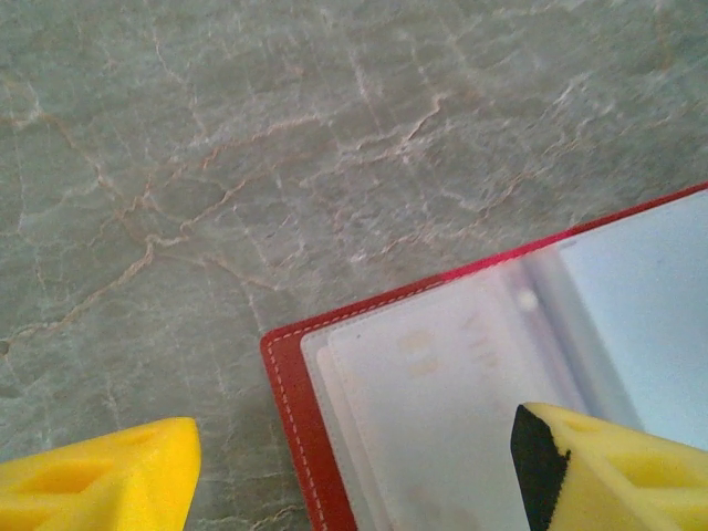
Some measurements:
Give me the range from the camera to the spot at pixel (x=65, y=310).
13.8 cm
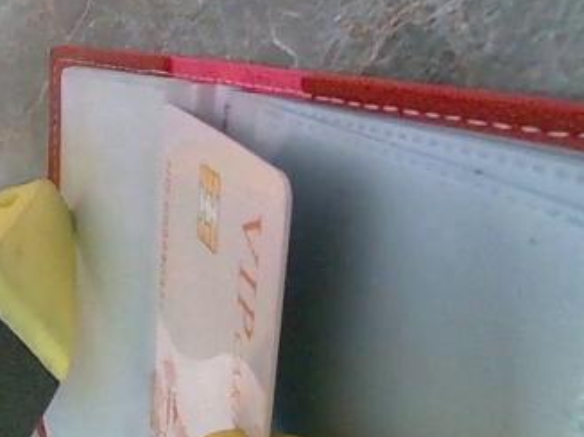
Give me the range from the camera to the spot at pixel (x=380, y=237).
8.4 cm
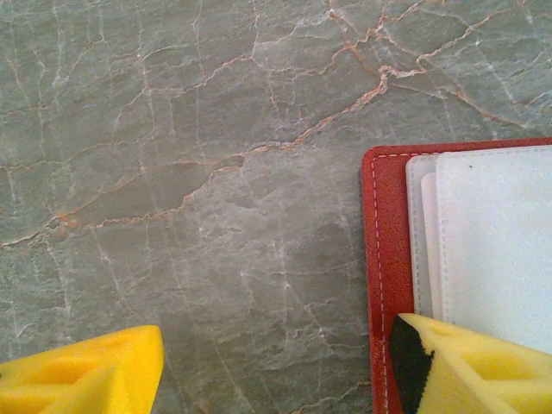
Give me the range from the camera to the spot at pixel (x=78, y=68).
13.2 cm
